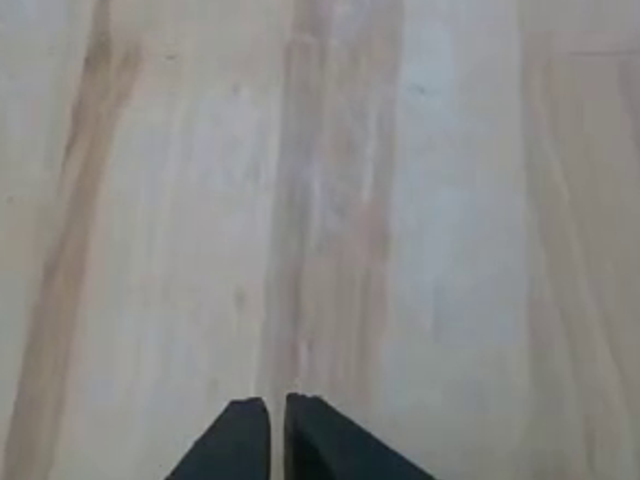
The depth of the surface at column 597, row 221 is 135 millimetres.
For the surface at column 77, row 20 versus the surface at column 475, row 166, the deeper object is the surface at column 77, row 20.
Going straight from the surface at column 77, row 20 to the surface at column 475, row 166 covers 96 millimetres.
